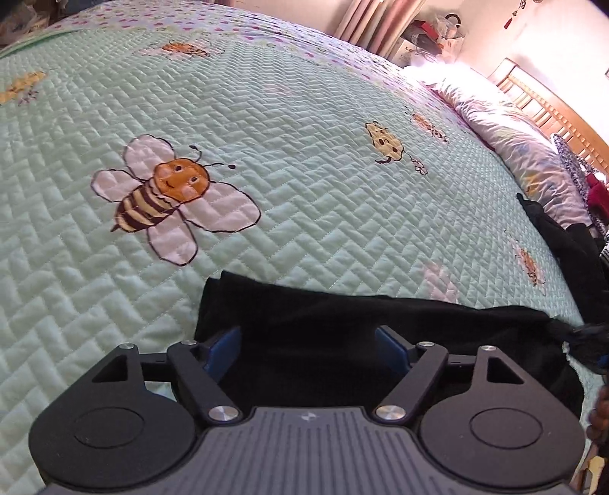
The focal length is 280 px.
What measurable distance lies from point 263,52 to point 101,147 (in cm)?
49.4

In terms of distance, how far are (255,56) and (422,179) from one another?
0.42 m

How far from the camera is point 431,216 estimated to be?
1.129ft

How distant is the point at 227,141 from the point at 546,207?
995 millimetres

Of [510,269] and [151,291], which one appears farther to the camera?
[510,269]

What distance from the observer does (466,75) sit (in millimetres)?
1149

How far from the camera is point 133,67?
0.945 feet

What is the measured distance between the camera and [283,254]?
209mm

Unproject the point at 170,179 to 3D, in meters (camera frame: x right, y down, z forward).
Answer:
(-0.111, -0.067, 0.204)

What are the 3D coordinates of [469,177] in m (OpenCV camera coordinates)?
(0.353, -0.186, 0.531)

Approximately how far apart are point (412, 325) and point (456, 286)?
0.393 feet

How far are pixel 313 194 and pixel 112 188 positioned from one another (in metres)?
0.18

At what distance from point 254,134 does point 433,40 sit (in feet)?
7.87

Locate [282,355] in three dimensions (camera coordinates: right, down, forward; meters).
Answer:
(-0.014, 0.053, 0.157)

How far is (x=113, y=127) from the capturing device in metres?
0.21

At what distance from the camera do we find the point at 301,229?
0.759 feet

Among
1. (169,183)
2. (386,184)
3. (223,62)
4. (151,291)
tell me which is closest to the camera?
(151,291)

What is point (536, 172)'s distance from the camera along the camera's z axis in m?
0.73

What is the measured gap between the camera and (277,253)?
20.7cm

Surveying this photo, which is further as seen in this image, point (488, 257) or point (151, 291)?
point (488, 257)

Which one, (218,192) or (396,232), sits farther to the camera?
(396,232)

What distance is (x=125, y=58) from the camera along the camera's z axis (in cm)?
29.9

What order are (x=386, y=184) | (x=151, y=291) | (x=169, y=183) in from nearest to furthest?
1. (x=151, y=291)
2. (x=169, y=183)
3. (x=386, y=184)
